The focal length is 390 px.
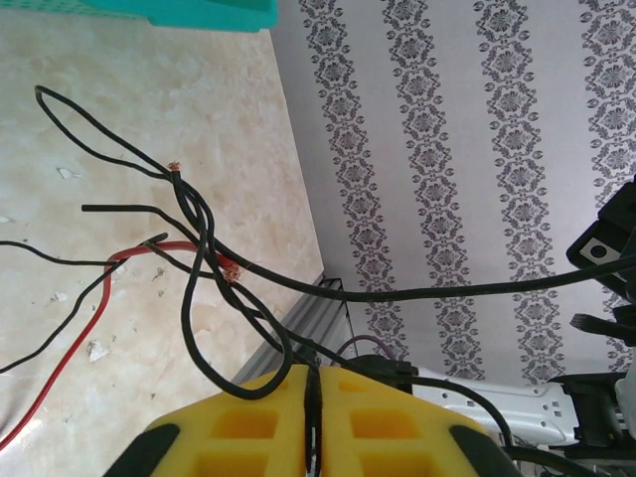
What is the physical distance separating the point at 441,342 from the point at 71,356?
65.7 centimetres

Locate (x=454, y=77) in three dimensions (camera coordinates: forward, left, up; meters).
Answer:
(0.621, -0.229, 0.263)

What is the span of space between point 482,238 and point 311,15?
1.580ft

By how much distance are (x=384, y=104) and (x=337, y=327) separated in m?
0.400

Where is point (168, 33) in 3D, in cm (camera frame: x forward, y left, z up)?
(36.7, 13.6, 19.8)

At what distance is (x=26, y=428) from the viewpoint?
0.203m

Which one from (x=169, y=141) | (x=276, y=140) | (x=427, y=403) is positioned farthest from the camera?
(x=276, y=140)

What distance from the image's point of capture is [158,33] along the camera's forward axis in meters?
0.354

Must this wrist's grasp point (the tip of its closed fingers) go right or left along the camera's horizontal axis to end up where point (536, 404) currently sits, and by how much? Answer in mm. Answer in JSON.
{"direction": "right", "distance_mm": 252}

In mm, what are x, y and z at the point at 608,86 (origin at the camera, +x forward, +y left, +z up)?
(564, -434, 226)

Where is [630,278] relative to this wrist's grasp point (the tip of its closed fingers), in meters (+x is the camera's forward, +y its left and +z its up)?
(0.054, -0.121, 0.020)

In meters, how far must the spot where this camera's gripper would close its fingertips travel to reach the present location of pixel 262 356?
0.369

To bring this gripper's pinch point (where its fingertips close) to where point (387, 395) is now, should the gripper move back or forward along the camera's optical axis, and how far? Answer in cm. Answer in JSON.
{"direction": "back", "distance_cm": 1.9}

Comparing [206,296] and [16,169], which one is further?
[206,296]

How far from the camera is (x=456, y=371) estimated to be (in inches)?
29.54

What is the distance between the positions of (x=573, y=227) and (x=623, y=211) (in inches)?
21.12

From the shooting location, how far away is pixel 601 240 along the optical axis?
0.179m

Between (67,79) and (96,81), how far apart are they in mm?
25

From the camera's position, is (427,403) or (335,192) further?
(335,192)

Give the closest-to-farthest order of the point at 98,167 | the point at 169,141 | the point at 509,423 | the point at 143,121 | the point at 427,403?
the point at 427,403 → the point at 98,167 → the point at 143,121 → the point at 169,141 → the point at 509,423

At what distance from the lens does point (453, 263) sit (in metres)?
0.698

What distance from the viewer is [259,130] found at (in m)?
0.528

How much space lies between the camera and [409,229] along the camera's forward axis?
704 mm

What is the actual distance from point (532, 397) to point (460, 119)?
42.4 centimetres

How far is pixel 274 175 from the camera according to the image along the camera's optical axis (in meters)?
0.550

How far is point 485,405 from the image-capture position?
426 mm

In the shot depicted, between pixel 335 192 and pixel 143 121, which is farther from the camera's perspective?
pixel 335 192
